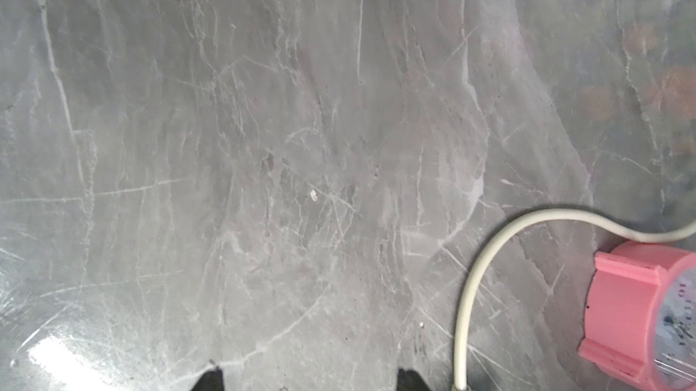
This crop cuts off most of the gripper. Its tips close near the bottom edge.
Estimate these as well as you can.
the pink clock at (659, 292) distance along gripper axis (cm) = 12.5
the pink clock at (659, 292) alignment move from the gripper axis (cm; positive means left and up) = -23.1, -8.5
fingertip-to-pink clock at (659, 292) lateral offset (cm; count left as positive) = -23.1
